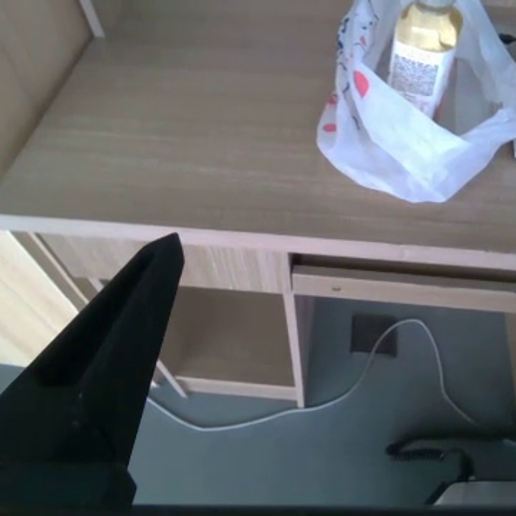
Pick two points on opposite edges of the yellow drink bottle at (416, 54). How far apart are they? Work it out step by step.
Actual span ~ 5.9 cm
Edges: (391, 49), (451, 61)
Apparent span = sqrt((451 - 391)**2 + (61 - 49)**2) = 61 px
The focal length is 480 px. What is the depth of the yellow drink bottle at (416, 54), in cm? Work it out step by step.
Depth = focal length * actual span / apparent span = 480 * 5.9 / 61 = 46.4 cm
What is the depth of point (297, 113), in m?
0.573
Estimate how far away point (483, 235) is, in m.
0.471
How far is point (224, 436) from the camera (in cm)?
103.6
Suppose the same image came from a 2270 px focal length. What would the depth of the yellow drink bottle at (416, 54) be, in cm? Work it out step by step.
Depth = focal length * actual span / apparent span = 2270 * 5.9 / 61 = 219.6 cm
